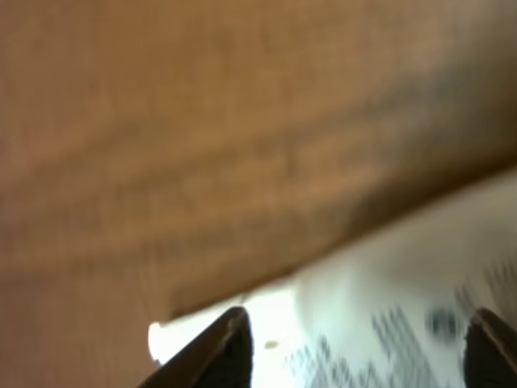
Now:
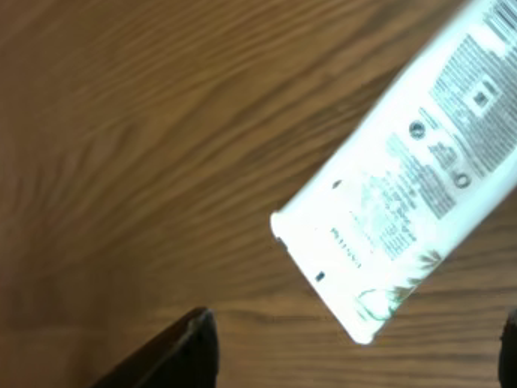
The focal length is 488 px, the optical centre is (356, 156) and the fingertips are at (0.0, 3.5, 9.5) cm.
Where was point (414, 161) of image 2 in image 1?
[425, 371]
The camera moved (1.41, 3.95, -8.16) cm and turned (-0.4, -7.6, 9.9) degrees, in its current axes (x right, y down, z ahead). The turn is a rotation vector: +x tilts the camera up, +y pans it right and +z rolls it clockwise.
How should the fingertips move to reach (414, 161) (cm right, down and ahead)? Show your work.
Same point in image 1: (425, 371)
Lens distortion: small
Corrected for the turn = (425, 371) rotated by (0.4, 7.6, -9.9) degrees = (529, 353)
Disparity in y = 353 - 161 = 192 px
Pixels from centre = 353 - 156 = 197 px
Depth = (focal length * move down - pixels from centre * move ahead) / disparity = (488 * 3.95 - 197 * (-8.16)) / 192 = (1927.6 - (-1607.52)) / 192 = 3535.12 / 192 = 18.4 cm
Right of the camera = (x - centre x) * depth / focal length = (414 - 356) * 18.4 / 488 = 2.2 cm
Down from the camera = (y - centre y) * depth / focal length = (161 - 156) * 18.4 / 488 = 0.2 cm
Offset = (right, down, depth) - fingertips = (2.2, 0.2, 18.4) - (0.0, 3.5, 9.5) = (2.2, -3.3, 8.9) cm
Is that point where the fingertips would close? no
